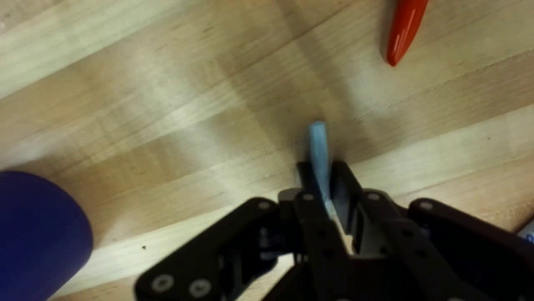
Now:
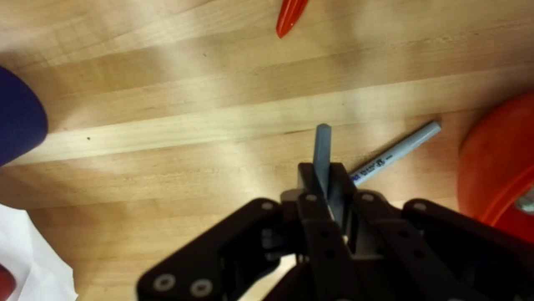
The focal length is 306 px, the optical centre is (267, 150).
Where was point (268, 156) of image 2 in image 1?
hidden
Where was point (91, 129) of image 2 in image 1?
[147, 235]
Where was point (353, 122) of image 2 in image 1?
[506, 160]
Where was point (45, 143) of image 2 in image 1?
[91, 263]
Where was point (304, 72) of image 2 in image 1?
[428, 105]
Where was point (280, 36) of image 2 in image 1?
[393, 63]
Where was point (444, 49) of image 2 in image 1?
out of view
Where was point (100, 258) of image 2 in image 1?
out of view
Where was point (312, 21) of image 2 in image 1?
[432, 36]
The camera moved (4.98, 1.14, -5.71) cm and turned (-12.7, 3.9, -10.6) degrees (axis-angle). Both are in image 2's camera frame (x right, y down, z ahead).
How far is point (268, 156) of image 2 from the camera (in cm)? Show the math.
Same point in image 1: hidden, so can't triangulate
Estimated depth: about 24.6 cm
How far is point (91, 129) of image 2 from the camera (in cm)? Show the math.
Same point in image 1: (147, 235)
Lens distortion: small
With the camera's turn undone = (147, 235) rotated by (12.7, -3.9, 10.6) degrees = (119, 142)
Parallax in x = 119 - 91 = 28 px
Pixels from centre = 119 - 267 = -148 px
Depth = (focal length * move right - pixels from centre * move ahead) / parallax = (306 * 4.98 - (-148) * (-5.71)) / 28 = (1523.88 - 845.08) / 28 = 678.8 / 28 = 24.2 cm
